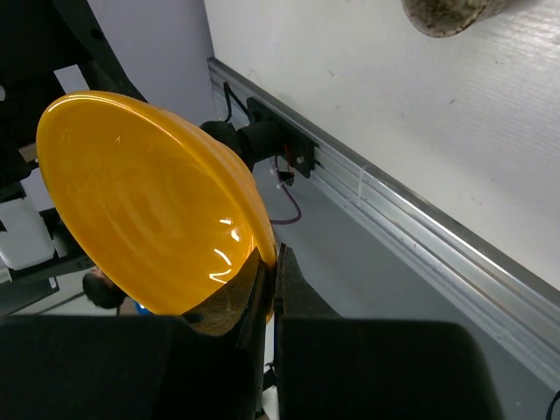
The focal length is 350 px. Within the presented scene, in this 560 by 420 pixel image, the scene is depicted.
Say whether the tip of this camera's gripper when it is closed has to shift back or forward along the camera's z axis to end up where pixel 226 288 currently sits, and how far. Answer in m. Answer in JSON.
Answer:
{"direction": "back", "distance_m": 0.056}

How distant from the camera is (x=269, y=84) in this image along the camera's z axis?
557 mm

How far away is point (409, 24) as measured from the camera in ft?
0.95

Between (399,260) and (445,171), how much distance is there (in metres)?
0.16

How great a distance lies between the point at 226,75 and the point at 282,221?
1.062 feet

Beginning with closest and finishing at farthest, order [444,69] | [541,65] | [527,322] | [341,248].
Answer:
[541,65] < [444,69] < [527,322] < [341,248]

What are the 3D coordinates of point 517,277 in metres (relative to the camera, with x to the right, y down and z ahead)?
(0.203, 0.061, 0.299)

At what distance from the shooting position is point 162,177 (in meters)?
0.18

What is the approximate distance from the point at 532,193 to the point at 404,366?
11.48 inches

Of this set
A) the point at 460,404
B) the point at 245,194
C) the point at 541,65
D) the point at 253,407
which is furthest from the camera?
the point at 541,65

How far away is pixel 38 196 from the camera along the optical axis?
0.71m

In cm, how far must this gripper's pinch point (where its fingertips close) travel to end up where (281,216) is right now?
60.9

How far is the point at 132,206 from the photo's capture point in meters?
0.19

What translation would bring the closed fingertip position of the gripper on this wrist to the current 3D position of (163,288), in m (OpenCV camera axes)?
(-0.065, 0.027, 0.046)

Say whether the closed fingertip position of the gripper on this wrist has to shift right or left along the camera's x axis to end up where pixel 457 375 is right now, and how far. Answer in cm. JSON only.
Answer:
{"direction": "right", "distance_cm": 2.0}

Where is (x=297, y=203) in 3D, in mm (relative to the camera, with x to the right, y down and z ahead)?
(20, -9, 657)

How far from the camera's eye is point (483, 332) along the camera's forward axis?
36.3 cm

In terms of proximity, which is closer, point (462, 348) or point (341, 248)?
point (462, 348)

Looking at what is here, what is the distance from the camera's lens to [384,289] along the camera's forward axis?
19.83 inches

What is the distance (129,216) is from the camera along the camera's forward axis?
190 mm

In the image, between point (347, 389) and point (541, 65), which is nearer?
point (347, 389)

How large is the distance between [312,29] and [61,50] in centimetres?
28.2

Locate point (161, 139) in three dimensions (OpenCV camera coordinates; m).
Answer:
(-0.058, -0.032, 0.159)

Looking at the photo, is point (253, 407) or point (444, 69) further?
point (444, 69)

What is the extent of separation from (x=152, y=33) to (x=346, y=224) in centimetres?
52.4

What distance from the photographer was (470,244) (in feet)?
1.09

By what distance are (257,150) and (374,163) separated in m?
0.21
